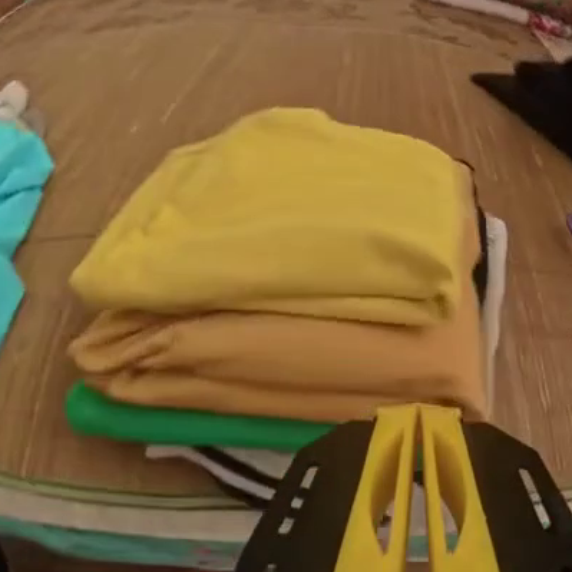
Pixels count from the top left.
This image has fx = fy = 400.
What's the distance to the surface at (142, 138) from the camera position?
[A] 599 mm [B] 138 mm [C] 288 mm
A
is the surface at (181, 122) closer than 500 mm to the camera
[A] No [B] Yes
A
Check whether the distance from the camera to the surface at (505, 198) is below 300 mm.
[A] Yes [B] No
B
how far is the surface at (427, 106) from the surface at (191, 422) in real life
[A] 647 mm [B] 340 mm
A
